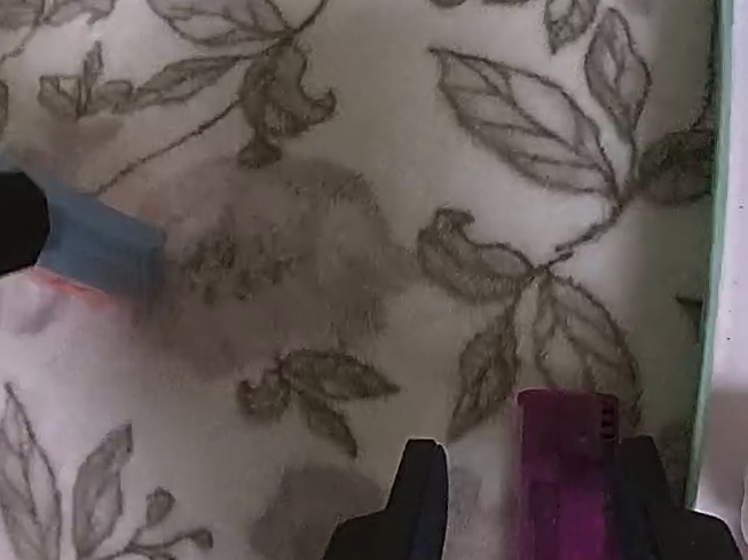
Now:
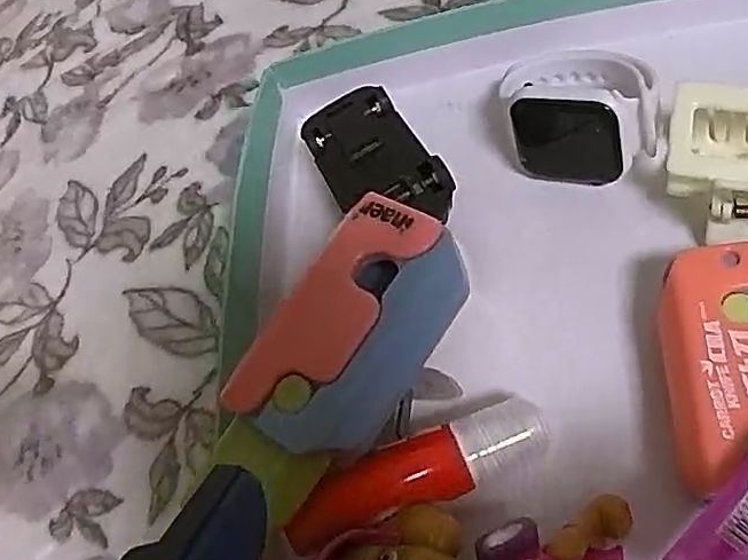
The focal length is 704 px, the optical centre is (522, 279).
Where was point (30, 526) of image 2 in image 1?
[201, 378]
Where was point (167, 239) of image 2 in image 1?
out of view
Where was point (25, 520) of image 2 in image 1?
[192, 366]
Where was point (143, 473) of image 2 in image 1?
[448, 354]
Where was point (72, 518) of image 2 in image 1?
[289, 389]
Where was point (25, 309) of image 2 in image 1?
[235, 28]
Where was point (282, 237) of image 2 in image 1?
[736, 66]
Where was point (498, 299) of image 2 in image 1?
out of view
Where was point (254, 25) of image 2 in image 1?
out of view
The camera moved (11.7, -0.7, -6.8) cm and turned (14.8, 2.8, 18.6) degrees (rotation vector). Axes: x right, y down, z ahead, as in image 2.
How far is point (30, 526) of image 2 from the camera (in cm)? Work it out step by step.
In image 1: (201, 378)
Lens distortion: too large to triangulate
Estimated depth ≈ 20.2 cm
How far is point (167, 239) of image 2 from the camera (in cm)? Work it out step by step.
In image 1: out of view, so can't triangulate
Estimated depth ≈ 26.0 cm
